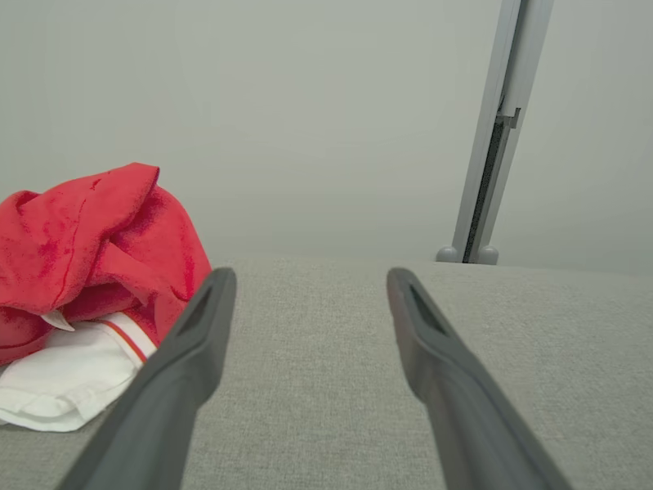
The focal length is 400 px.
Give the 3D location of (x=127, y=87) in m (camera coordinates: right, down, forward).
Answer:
(-0.336, -0.267, 0.681)

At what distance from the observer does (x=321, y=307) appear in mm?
350

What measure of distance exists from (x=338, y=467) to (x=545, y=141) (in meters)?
0.708

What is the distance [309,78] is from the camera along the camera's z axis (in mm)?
674

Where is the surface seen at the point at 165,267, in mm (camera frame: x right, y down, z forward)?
(-125, 17, 305)

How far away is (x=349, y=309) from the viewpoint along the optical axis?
0.349 metres

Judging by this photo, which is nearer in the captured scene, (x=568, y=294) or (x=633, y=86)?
(x=568, y=294)

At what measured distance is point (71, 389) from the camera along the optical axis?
23.6 centimetres

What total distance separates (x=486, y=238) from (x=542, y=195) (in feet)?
0.415

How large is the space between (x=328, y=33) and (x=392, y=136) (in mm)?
193

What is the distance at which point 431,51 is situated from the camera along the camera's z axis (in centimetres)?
65.7

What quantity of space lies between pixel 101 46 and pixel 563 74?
76.2 centimetres

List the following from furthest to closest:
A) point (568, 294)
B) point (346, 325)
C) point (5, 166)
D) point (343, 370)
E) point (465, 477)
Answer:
point (5, 166), point (568, 294), point (346, 325), point (343, 370), point (465, 477)

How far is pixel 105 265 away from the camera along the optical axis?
275 mm

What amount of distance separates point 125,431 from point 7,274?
0.808ft

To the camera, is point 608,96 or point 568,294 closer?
point 568,294

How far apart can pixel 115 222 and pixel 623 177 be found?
84.4cm

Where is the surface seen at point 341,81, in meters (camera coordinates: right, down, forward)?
(0.026, -0.270, 0.676)

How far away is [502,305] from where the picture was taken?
0.366 metres

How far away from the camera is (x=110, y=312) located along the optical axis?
28.5 centimetres

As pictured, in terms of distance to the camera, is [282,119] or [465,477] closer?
[465,477]

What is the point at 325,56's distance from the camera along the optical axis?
2.172ft

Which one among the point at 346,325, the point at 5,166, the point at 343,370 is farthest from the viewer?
the point at 5,166
